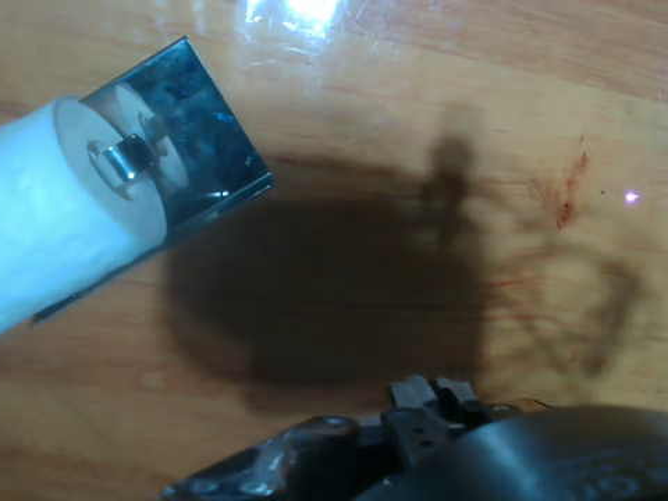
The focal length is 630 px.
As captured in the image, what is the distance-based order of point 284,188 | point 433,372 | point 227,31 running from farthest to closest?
point 433,372 > point 284,188 > point 227,31

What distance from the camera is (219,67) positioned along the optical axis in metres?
0.381

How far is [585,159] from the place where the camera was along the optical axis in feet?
1.360

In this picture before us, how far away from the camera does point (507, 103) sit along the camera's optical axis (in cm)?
40.1

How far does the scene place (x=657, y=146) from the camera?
16.36 inches

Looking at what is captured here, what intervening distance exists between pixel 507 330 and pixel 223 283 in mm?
200

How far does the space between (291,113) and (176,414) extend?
0.224m

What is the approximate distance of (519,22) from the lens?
15.26 inches

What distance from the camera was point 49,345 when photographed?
423 millimetres

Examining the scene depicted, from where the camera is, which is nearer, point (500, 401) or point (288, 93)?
point (288, 93)

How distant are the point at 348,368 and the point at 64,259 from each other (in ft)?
0.705

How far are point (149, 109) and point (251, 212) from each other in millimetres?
88

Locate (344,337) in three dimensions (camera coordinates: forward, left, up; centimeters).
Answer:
(43.7, -0.7, -6.0)

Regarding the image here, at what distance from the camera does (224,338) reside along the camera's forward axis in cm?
43.0

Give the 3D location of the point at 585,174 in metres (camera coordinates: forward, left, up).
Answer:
(0.417, -0.164, 0.050)

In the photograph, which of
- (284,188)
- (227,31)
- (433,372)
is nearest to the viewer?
(227,31)

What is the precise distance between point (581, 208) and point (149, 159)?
0.914 ft

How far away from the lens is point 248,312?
42.7cm

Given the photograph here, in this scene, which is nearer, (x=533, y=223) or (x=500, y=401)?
(x=533, y=223)

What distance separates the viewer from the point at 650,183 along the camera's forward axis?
16.61 inches

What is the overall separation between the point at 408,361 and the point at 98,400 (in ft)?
0.717

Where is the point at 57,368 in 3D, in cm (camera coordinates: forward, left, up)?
(42.8, 18.9, -8.0)

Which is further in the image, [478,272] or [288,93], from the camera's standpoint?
[478,272]
